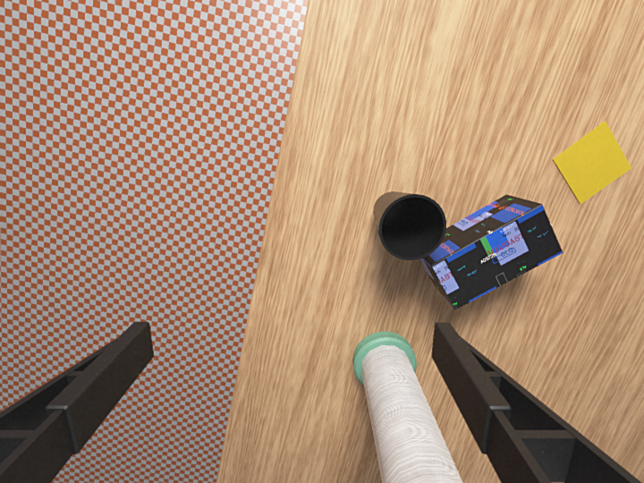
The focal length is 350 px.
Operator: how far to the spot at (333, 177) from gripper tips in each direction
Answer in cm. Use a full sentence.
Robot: Expressed in the hand's own frame, the displacement to the spot at (333, 177) is 2.6 cm to the right, 2.8 cm up and 33.4 cm forward.
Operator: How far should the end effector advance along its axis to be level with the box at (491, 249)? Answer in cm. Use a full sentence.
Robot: Projected onto the approach axis, the distance from the fingertips to the box at (491, 249) comes to 26.1 cm.
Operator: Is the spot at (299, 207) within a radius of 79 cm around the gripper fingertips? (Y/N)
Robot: Y.
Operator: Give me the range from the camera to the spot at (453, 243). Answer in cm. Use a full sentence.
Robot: The distance from the camera to the spot at (453, 243) is 41.4 cm.
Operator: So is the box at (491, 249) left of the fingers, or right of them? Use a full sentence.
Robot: To line up with the box at (491, 249), the gripper must shift right.
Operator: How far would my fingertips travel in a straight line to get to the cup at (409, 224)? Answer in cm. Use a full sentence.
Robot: The distance from the fingertips to the cup at (409, 224) is 33.8 cm.
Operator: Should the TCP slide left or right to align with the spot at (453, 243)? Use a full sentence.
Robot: Compared with the jaws, the spot at (453, 243) is off to the right.
